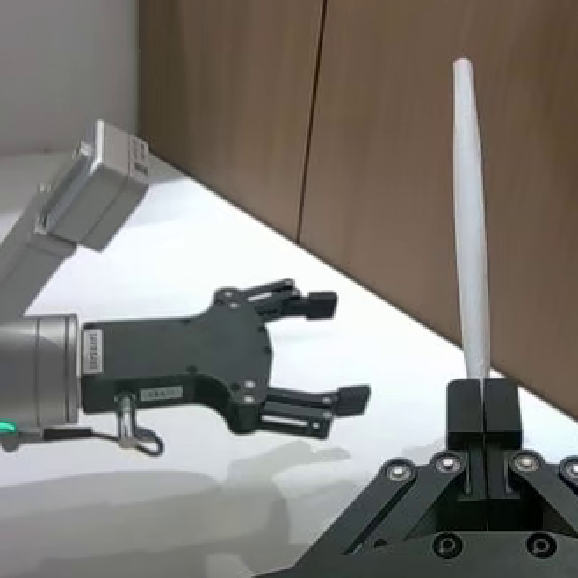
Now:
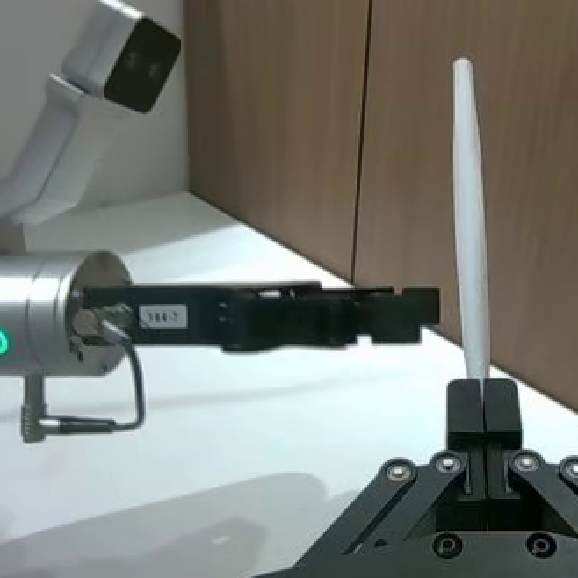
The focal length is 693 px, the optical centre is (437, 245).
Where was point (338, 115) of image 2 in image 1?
[292, 72]
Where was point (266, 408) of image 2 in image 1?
hidden
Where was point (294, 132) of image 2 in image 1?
[246, 88]
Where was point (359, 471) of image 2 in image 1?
hidden
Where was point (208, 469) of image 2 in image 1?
hidden
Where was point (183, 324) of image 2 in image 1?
moved
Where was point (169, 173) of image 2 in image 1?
[117, 122]
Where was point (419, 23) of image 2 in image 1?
out of view
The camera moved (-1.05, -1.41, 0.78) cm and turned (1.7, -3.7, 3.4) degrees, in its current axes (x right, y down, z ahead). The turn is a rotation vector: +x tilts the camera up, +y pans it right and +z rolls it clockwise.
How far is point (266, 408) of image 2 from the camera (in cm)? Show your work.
Same point in image 1: hidden, so can't triangulate
Depth by eye: about 58.5 cm
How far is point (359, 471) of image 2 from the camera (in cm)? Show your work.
Same point in image 1: hidden, so can't triangulate
Depth by eye: about 52.7 cm
